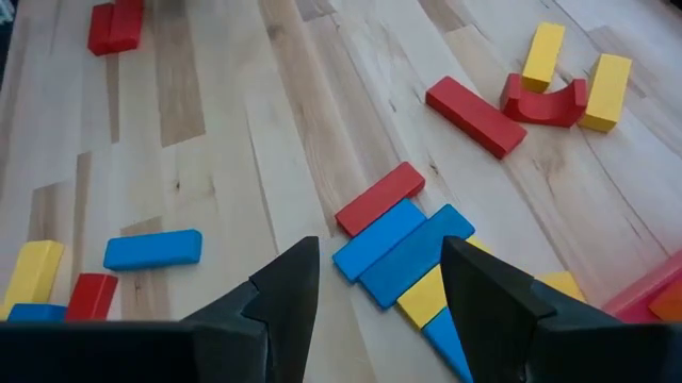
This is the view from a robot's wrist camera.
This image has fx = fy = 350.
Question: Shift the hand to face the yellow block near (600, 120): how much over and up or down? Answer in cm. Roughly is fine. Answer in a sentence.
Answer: Jog 20 cm right and 1 cm up.

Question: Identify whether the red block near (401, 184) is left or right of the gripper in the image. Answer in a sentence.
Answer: I'm going with right.

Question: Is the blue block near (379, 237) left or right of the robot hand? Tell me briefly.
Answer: My answer: right.

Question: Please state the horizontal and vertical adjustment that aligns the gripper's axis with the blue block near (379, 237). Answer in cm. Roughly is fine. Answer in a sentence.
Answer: It's 1 cm right and 7 cm down in the gripper's frame.

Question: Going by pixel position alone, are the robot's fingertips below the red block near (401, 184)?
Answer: Yes.

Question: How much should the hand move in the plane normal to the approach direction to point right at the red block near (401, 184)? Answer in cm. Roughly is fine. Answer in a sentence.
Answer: To center the red block near (401, 184) on the tool axis, the gripper moves 3 cm right and 4 cm down.

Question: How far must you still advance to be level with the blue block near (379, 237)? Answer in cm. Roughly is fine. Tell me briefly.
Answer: 14 cm or so.

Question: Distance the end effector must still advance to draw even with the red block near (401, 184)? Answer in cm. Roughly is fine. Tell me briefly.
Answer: About 17 cm.

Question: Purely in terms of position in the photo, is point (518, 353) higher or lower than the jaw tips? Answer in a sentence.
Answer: In the photo, point (518, 353) appears lower than the jaw tips.

